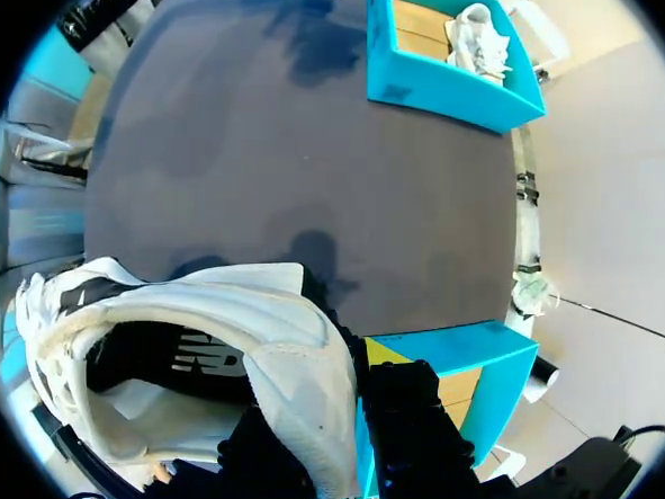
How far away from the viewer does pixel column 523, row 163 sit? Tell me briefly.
Looks like 117.8 cm.
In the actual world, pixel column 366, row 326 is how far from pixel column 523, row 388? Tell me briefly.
About 34.3 cm, straight-line.
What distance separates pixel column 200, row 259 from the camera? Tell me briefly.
The camera is 35.2 cm from pixel column 200, row 259.
